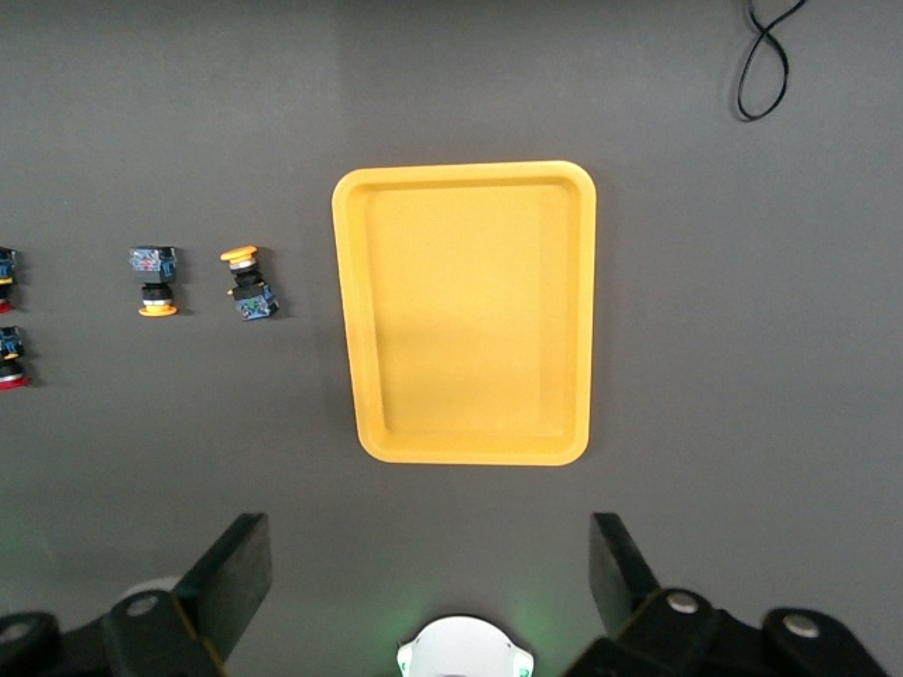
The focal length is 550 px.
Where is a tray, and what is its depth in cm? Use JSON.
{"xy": [466, 260], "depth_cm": 58.8}
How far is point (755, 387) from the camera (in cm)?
59.5
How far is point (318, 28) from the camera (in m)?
0.537
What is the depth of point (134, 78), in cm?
57.2
